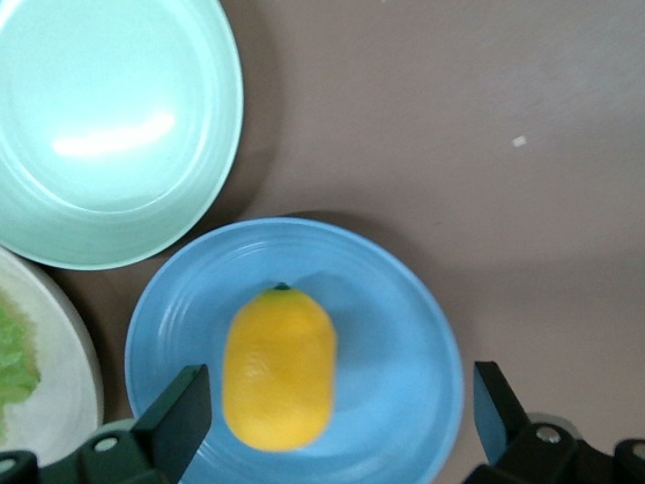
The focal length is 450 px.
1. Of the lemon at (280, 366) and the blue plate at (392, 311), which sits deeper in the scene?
The blue plate is deeper.
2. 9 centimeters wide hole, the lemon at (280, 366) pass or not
Yes
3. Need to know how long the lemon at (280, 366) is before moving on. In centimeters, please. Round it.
Around 8 centimeters long.
